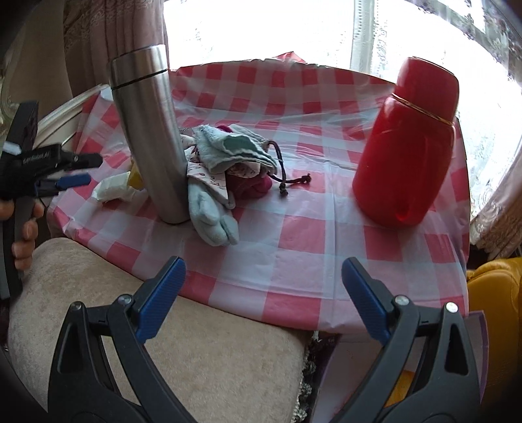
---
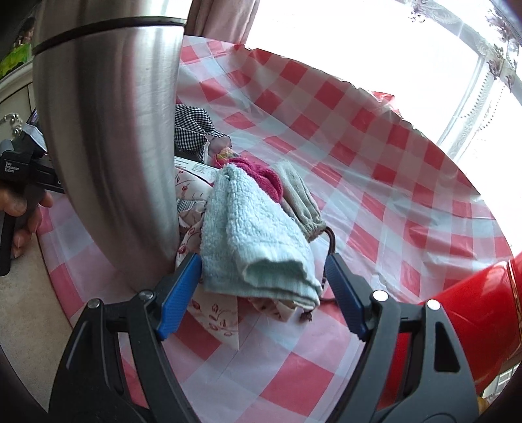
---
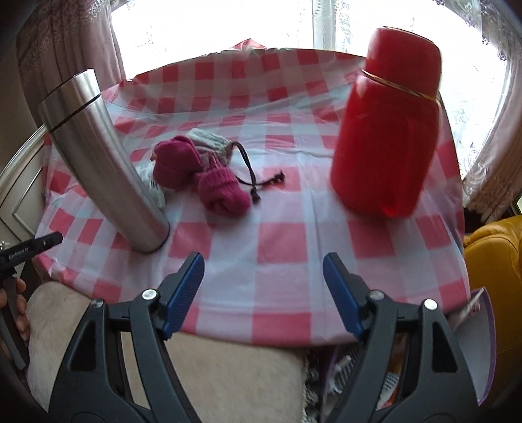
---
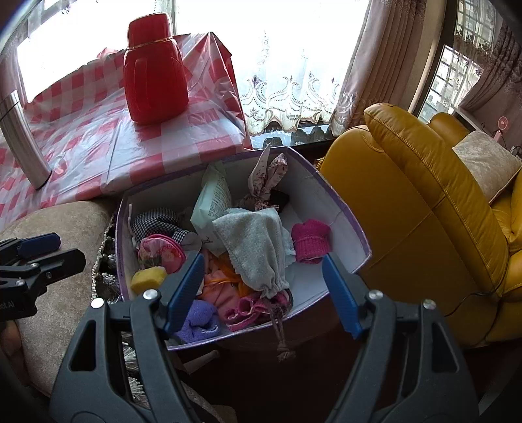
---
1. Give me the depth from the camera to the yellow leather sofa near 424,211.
about 0.357m
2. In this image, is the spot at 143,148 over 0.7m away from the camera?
no
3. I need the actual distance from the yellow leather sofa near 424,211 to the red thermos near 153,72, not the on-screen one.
about 0.624m
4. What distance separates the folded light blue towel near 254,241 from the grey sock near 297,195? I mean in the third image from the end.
about 0.129m
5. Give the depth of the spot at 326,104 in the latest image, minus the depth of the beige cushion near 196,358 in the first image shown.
1.019m
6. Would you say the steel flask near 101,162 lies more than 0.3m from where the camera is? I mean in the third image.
no
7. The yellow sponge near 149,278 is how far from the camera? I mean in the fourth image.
about 0.203m
